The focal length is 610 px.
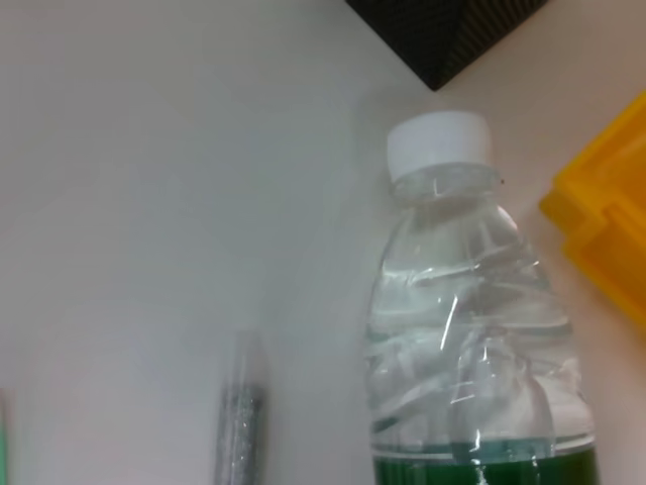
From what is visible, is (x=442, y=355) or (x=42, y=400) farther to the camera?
(x=42, y=400)

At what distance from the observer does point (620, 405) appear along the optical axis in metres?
0.199

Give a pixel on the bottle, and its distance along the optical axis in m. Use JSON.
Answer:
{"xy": [464, 334], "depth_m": 0.167}

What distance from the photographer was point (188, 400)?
200mm

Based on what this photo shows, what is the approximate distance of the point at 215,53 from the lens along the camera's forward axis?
9.01 inches

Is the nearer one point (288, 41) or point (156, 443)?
point (156, 443)

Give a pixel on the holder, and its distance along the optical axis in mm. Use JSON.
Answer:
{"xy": [444, 30], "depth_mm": 194}

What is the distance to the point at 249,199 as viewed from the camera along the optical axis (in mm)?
216

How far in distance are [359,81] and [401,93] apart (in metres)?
0.016

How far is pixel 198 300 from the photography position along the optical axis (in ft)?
0.680

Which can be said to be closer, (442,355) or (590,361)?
(442,355)

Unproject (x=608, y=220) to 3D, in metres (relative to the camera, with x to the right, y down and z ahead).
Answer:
(0.070, -0.006, 0.156)

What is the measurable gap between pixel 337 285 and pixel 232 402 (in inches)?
2.02

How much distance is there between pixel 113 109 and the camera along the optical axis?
0.224m

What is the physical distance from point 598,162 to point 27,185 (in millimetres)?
184

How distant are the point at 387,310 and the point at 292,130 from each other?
0.248ft

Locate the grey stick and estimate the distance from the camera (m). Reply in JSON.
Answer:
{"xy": [239, 418], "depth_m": 0.195}

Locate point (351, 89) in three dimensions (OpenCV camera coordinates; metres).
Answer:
(0.008, -0.057, 0.225)

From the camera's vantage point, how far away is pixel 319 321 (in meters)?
0.205

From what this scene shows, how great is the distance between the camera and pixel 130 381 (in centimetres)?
20.1
